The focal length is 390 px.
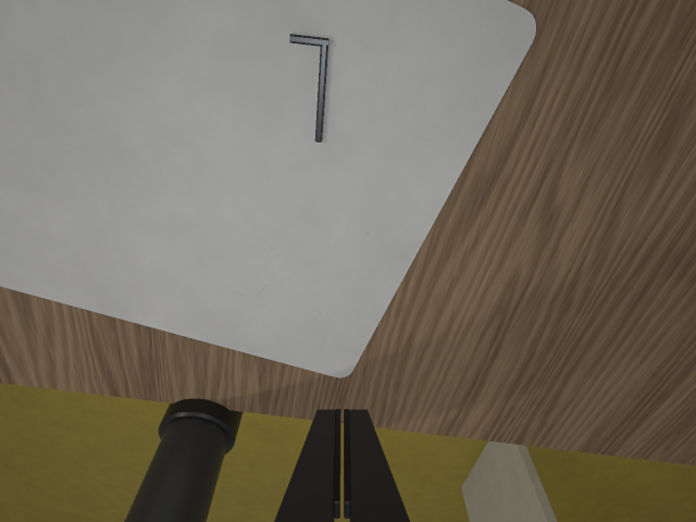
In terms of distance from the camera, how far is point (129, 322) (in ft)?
1.324

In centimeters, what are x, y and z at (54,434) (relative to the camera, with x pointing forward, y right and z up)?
(150.3, -111.6, -66.0)

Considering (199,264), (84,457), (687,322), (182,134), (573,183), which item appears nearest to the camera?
(182,134)

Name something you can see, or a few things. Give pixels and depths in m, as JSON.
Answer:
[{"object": "hex key", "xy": [322, 75], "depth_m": 0.278}]

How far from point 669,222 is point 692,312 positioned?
11.8cm

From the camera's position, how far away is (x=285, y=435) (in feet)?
4.918

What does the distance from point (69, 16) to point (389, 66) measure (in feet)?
0.717

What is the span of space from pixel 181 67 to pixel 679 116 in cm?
36.9

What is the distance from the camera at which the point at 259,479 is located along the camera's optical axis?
1650 millimetres

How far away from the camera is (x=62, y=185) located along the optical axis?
0.326 m

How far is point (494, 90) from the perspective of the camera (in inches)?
11.30

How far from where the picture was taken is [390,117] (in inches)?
11.70

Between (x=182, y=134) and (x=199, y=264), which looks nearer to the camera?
(x=182, y=134)

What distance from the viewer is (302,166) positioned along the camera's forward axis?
0.317m

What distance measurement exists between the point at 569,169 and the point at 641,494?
80.84 inches

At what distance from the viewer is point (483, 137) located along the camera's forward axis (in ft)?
1.003

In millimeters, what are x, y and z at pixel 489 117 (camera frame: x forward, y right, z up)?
(297, 107, 107)

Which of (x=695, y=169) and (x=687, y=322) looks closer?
(x=695, y=169)
